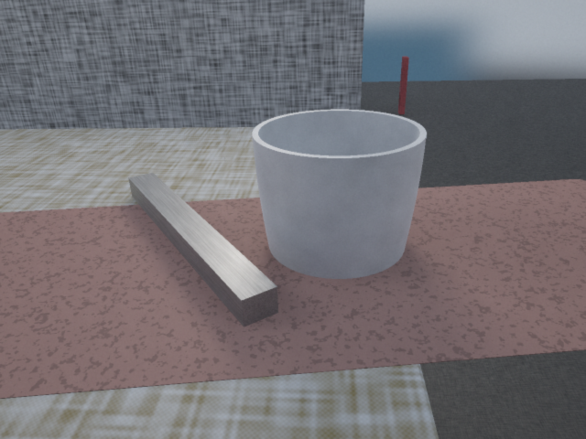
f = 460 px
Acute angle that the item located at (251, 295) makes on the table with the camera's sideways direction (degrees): 57
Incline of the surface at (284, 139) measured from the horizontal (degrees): 87
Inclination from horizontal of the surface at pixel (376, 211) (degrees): 86
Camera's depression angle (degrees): 27
